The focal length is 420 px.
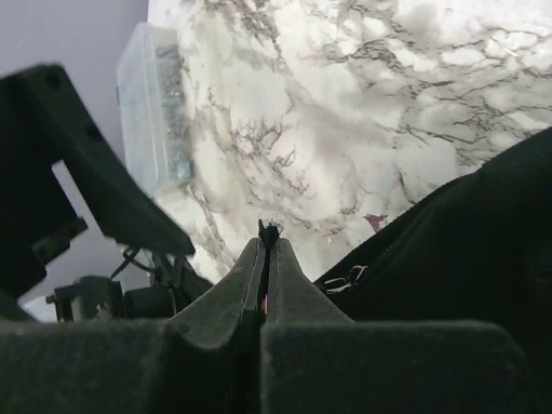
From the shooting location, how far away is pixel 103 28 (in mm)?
633

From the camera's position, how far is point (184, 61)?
0.508 m

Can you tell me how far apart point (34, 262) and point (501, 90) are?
0.825 feet

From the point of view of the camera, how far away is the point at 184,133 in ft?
1.683

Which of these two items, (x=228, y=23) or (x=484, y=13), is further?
(x=228, y=23)

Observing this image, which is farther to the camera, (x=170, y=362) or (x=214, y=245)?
(x=214, y=245)

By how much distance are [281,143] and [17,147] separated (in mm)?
192

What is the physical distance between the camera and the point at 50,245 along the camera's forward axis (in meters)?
0.238

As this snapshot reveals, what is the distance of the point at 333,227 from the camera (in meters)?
0.304

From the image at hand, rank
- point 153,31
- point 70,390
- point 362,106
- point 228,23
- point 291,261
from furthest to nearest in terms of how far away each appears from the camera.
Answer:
1. point 153,31
2. point 228,23
3. point 362,106
4. point 291,261
5. point 70,390

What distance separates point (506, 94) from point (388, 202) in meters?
0.092

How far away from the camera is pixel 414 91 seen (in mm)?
235

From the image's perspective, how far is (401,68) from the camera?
0.241 m

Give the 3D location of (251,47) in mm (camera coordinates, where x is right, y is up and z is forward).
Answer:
(-22, 144, 377)

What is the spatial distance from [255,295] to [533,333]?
6.19 inches

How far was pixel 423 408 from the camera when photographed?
2.9 centimetres

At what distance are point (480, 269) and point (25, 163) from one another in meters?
0.231

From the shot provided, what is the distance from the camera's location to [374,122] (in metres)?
0.263

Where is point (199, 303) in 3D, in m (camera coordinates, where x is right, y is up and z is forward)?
(-0.016, -0.020, 0.090)

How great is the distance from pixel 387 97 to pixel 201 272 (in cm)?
33.8

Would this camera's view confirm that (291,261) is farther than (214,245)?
No

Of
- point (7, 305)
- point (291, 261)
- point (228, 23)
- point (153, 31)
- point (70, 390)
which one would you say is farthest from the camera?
point (153, 31)

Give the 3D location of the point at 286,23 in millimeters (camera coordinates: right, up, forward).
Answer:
(9, 146, 330)
